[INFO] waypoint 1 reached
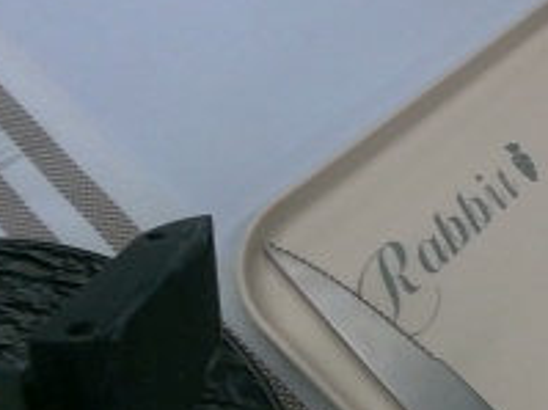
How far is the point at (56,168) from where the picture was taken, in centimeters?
24.9 centimetres
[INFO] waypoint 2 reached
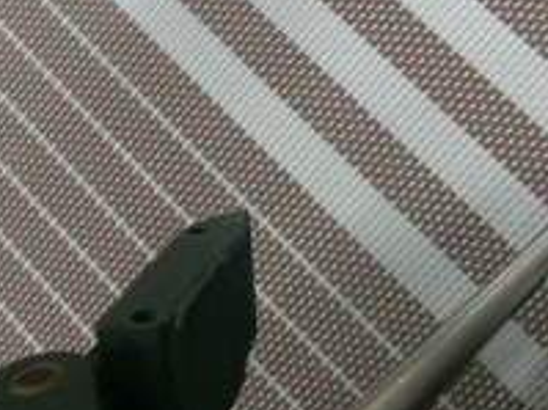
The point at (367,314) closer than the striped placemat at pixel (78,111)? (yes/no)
yes
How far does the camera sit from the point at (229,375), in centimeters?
9.0 centimetres
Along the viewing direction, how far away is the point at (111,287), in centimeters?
15.7 centimetres
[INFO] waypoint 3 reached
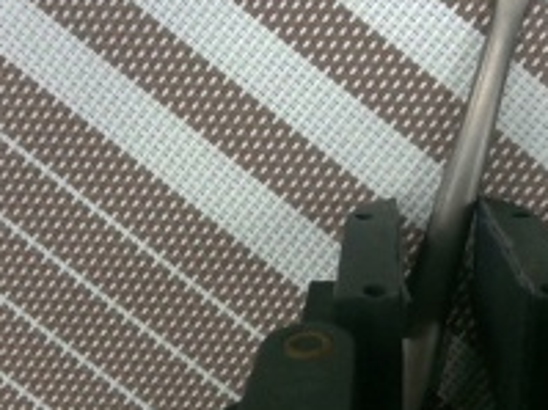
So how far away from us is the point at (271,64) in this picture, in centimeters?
11.3 centimetres
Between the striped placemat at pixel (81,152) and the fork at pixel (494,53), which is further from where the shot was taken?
the striped placemat
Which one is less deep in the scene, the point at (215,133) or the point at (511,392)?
the point at (511,392)
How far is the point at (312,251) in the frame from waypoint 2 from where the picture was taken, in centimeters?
14.0 centimetres
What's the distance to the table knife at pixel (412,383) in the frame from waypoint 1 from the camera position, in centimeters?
18.6 centimetres
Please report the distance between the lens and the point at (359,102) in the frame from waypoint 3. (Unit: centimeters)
11.0 centimetres
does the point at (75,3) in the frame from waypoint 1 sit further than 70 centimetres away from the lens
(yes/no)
no
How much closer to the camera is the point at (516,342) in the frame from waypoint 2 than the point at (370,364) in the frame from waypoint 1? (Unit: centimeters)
6.6 centimetres
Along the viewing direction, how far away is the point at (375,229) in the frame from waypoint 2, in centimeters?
13.5 centimetres
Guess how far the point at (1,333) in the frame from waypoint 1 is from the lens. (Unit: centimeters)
19.6 centimetres
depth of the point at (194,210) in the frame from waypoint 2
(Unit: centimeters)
15.0 centimetres
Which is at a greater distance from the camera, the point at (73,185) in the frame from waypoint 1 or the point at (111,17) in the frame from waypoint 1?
the point at (111,17) in the frame from waypoint 1
